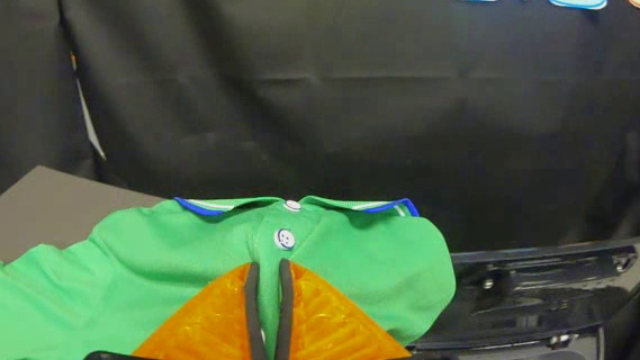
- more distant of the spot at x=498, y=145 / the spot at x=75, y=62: The spot at x=498, y=145.
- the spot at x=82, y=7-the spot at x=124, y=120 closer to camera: The spot at x=82, y=7.
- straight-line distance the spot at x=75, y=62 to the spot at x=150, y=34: 19.5 cm.
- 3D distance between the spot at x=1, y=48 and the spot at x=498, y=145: 110.6 cm.
